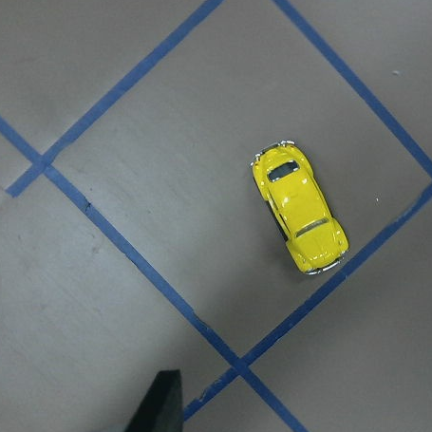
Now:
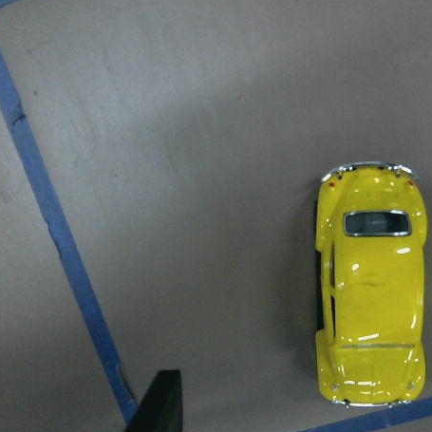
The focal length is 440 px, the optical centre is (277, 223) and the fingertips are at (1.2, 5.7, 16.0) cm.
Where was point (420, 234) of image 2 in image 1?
[306, 168]
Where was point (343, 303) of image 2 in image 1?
[285, 213]
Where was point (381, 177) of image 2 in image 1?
[277, 150]
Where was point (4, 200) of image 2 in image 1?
[96, 251]
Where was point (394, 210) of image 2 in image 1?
[289, 161]
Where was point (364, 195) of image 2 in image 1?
[272, 161]
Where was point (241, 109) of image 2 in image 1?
[196, 150]
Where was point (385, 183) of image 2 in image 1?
[280, 152]
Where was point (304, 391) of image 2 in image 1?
[295, 278]
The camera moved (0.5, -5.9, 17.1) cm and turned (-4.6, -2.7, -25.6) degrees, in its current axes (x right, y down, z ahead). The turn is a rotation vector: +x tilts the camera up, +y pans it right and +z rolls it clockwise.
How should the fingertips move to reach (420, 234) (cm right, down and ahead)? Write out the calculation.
Match in image 1: (306, 168)
Lens distortion: small
Corrected for the turn = (306, 168) rotated by (4.6, 2.7, 25.6) degrees = (356, 155)
Disparity in y = 155 - 234 = -79 px
Pixels from centre = 155 - 223 = -68 px
Depth = (focal length * move down - pixels from centre * move ahead) / disparity = (440 * (-5.9) - (-68) * 17.1) / (-79) = (-2596 - (-1162.8)) / (-79) = -1433.2 / (-79) = 18.1 cm
Right of the camera = (x - centre x) * depth / focal length = (420 - 277) * 18.1 / 440 = 5.9 cm
Down from the camera = (y - centre y) * depth / focal length = (234 - 223) * 18.1 / 440 = 0.5 cm
Offset = (right, down, depth) - fingertips = (5.9, 0.5, 18.1) - (1.2, 5.7, 16.0) = (4.7, -5.2, 2.1) cm
Is that point where the fingertips would close? no
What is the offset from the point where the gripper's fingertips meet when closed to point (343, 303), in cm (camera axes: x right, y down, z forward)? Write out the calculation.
Match in image 1: (285, 213)
Lens distortion: small
Corrected for the turn = (285, 213) rotated by (4.6, 2.7, 25.6) degrees = (317, 188)
Disparity in y = 188 - 303 = -115 px
Pixels from centre = 188 - 223 = -35 px
Depth = (focal length * move down - pixels from centre * move ahead) / disparity = (440 * (-5.9) - (-35) * 17.1) / (-115) = (-2596 - (-598.5)) / (-115) = -1997.5 / (-115) = 17.4 cm
Right of the camera = (x - centre x) * depth / focal length = (343 - 277) * 17.4 / 440 = 2.6 cm
Down from the camera = (y - centre y) * depth / focal length = (303 - 223) * 17.4 / 440 = 3.2 cm
Offset = (right, down, depth) - fingertips = (2.6, 3.2, 17.4) - (1.2, 5.7, 16.0) = (1.4, -2.5, 1.4) cm
Is that point where the fingertips would close? no
